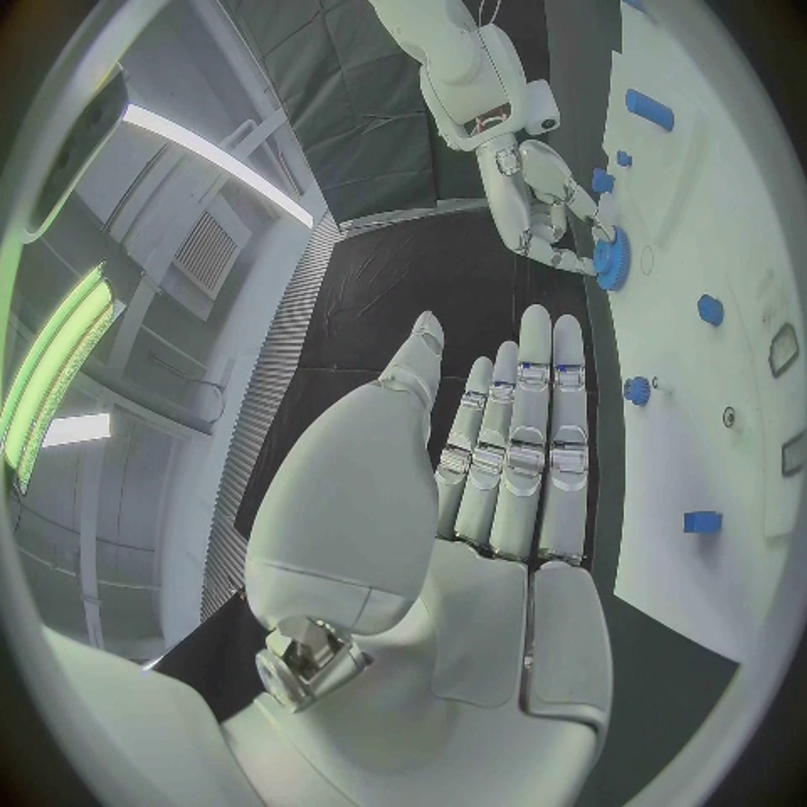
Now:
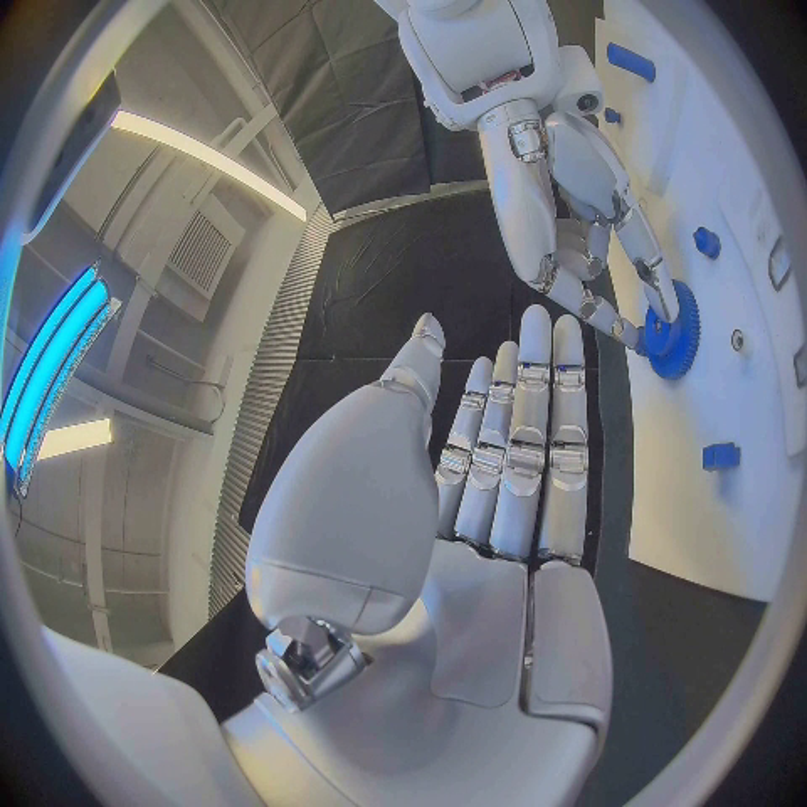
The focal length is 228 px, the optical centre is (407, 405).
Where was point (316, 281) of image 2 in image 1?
[321, 289]
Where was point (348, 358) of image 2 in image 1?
[350, 370]
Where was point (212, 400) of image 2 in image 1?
[212, 401]
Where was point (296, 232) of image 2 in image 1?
[302, 239]
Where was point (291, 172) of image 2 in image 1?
[300, 178]
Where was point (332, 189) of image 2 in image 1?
[339, 198]
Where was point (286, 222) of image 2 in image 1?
[293, 228]
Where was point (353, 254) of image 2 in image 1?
[358, 265]
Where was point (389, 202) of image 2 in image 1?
[395, 215]
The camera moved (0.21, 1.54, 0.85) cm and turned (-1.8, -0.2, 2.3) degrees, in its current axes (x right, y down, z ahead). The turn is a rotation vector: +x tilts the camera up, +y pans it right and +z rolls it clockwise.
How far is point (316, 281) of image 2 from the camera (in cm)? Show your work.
Match in image 1: (321, 289)
Lens distortion: too large to triangulate
Depth by eye ≈ 119.2 cm
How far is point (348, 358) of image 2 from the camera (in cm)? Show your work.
Match in image 1: (350, 370)
Lens distortion: too large to triangulate
Depth by eye ≈ 93.0 cm
